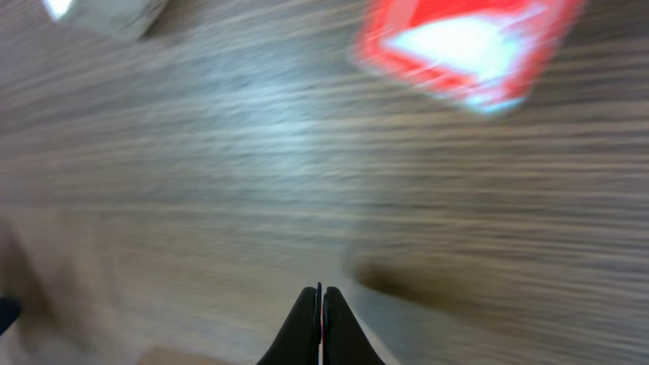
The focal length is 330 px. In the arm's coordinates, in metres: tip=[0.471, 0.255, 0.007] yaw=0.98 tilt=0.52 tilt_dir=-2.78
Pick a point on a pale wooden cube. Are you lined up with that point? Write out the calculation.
Pale wooden cube: at (118, 18)
Going straight down, the gripper lands at: (340, 282)
Offset right in the image ≈ -0.081 m
Offset up in the image ≈ 0.089 m
Image right, in the arm's axes = (cos(yaw), sin(yaw)) = (cos(0.98), sin(0.98)) = (0.557, 0.830)
Image up, in the arm's axes = (-sin(yaw), cos(yaw)) = (-0.830, 0.557)
Move = offset right × image right + offset up × image up = -0.081 × (0.557, 0.830) + 0.089 × (-0.830, 0.557) = (-0.119, -0.018) m
Target = tip + move = (0.471, 0.255) + (-0.119, -0.018) = (0.352, 0.237) m
Length of the move = √((-0.119)² + (-0.018)²) = 0.120 m
Lined up (within 0.02 m)? 0.120 ≥ 0.02, so no
